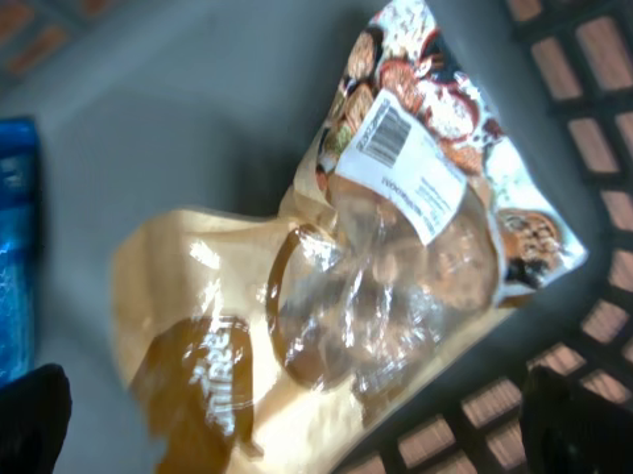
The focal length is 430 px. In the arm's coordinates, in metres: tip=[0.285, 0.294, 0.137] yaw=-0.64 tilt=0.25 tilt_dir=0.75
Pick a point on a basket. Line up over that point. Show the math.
Basket: at (613, 328)
Where the gripper would land: (276, 254)
Gap right in the image ≈ 0.148 m
Gap up in the image ≈ -0.023 m
Image right, in the arm's axes = (cos(yaw), sin(yaw)) = (cos(-0.64), sin(-0.64)) = (0.802, -0.597)
Image up, in the arm's axes = (-sin(yaw), cos(yaw)) = (0.597, 0.802)
Move = gap right * image right + gap up * image up = 0.148 * (0.802, -0.597) + (-0.023) * (0.597, 0.802) = (0.105, -0.107) m
Target = tip + move = (0.285, 0.294) + (0.105, -0.107) = (0.390, 0.187) m
Distance to move = sqrt(0.105^2 + (-0.107)^2) = 0.150 m
Lined up to begin with (within 0.02 m)? 0.150 >= 0.02, so no
